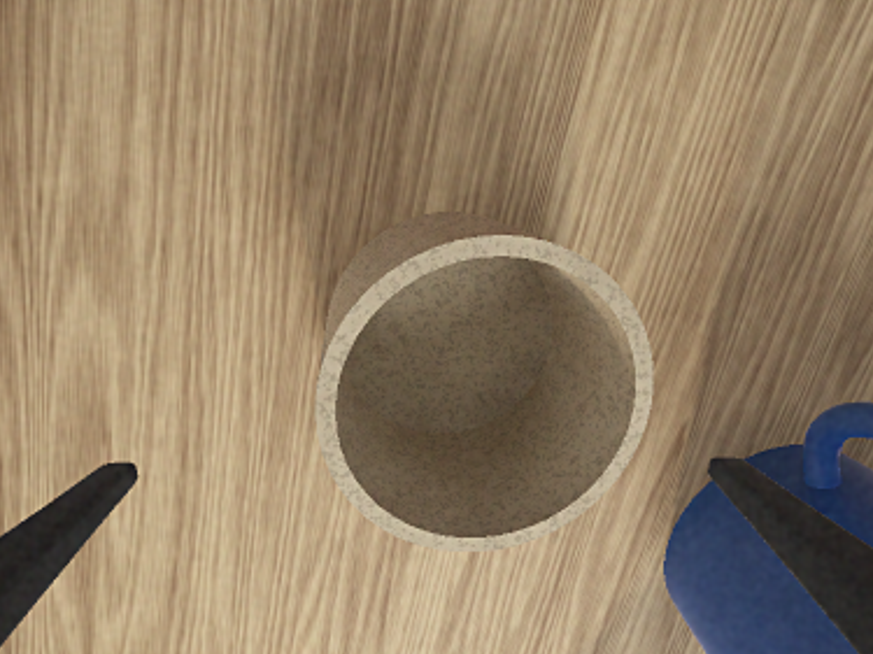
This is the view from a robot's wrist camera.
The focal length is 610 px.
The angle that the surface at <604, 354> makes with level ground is 89 degrees.
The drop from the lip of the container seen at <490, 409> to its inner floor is 0.052 metres.
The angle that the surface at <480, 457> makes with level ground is 88 degrees.
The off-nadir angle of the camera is 19 degrees.
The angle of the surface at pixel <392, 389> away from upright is 90 degrees.
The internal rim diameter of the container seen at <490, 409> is 0.066 metres.
